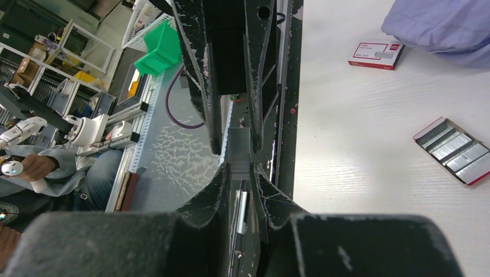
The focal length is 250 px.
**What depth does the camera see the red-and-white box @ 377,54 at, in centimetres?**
The camera sees the red-and-white box @ 377,54 at a depth of 36.4 centimetres.

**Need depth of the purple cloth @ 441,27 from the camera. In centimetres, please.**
From the lens, the purple cloth @ 441,27 is about 26.7 centimetres away.

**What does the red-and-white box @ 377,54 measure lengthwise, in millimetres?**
End to end, the red-and-white box @ 377,54 spans about 64 millimetres.

